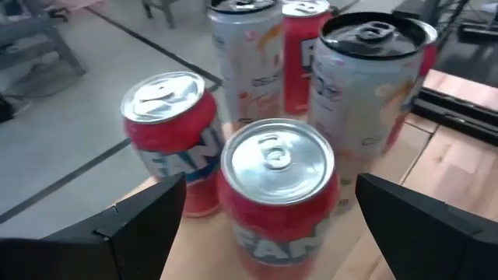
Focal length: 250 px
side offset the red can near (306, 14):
Right 4.3 cm
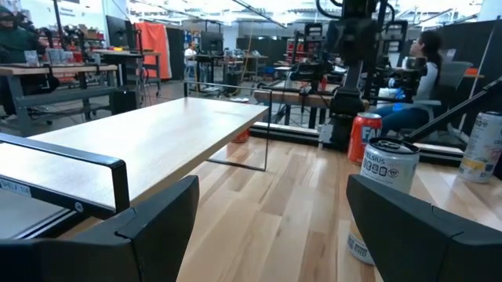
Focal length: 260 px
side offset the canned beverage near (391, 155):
Right 14.3 cm
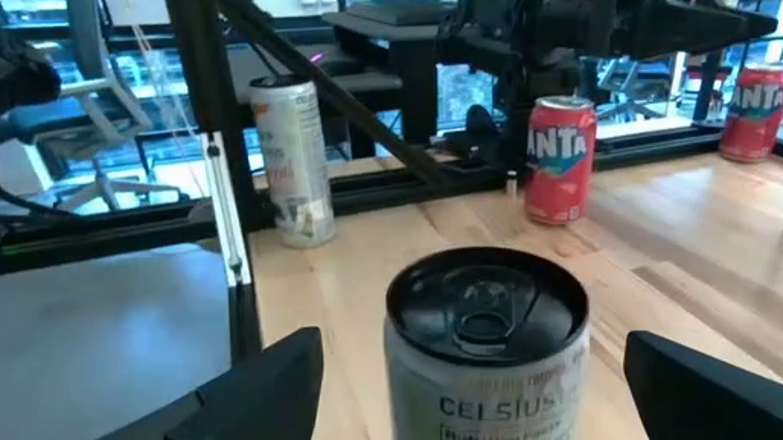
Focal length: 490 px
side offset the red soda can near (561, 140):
Right 10.5 cm
